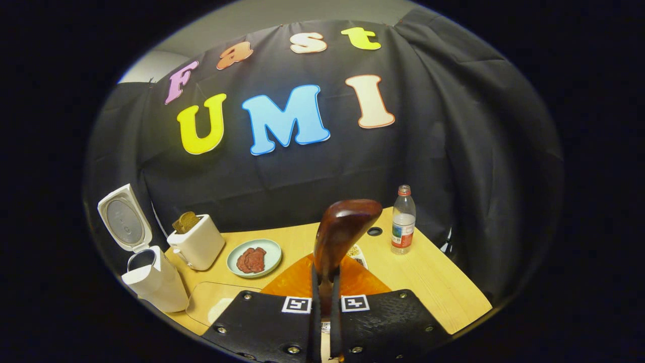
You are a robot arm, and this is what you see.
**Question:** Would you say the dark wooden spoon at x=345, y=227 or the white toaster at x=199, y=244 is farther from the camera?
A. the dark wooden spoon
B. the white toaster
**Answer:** B

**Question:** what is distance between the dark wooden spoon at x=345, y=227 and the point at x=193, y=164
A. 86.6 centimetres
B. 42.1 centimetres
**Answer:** A

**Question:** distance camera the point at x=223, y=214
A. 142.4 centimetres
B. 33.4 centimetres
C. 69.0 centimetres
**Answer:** C

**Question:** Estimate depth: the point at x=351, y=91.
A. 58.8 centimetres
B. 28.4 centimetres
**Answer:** A

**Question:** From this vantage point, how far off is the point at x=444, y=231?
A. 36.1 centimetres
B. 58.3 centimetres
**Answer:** B

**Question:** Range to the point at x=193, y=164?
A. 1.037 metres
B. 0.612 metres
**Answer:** B

